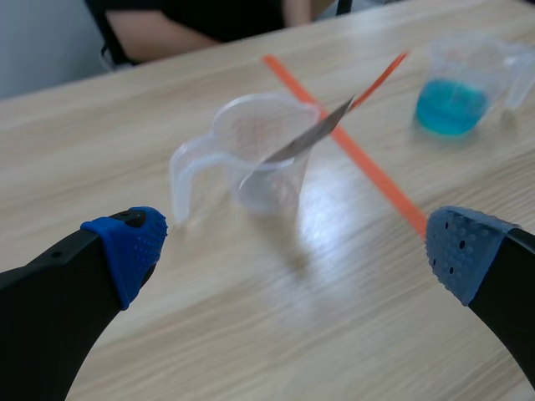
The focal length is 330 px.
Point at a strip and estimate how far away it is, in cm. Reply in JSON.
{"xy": [385, 184], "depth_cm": 35.9}
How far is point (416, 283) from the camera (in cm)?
29.2
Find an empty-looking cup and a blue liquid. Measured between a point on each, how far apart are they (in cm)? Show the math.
Empty-looking cup: at (255, 124), depth ≈ 32.5 cm
Blue liquid: at (450, 108), depth ≈ 37.2 cm
Difference in the image plane ≈ 22.3 cm
Depth difference = 37.2 − 32.5 = 4.7 cm
Total distance = √(difference in the image plane² + depth difference²) = √(22.3² + 4.7²) = 22.8 cm
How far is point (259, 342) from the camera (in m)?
0.263
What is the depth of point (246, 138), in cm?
33.5
